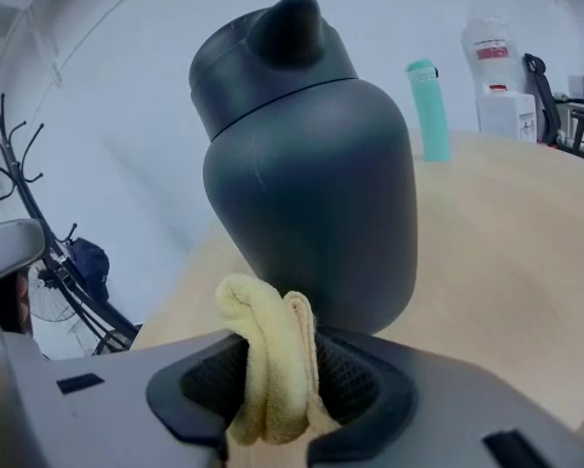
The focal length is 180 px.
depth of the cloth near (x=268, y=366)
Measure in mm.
Around 79 millimetres.
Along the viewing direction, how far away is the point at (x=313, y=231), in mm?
Around 77 millimetres.
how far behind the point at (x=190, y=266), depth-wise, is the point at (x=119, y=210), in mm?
Around 515 millimetres.
